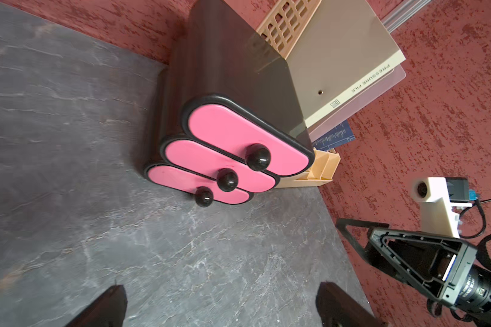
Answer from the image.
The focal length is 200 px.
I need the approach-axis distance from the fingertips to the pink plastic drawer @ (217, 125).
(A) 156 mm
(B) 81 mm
A

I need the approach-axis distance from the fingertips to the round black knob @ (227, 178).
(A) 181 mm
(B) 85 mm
A

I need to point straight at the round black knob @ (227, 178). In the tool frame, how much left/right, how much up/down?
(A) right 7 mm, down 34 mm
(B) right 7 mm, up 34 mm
A

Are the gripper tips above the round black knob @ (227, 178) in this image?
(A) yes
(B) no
B

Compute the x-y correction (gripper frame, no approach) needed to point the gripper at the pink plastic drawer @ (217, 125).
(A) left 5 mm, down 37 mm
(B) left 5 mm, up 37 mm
B

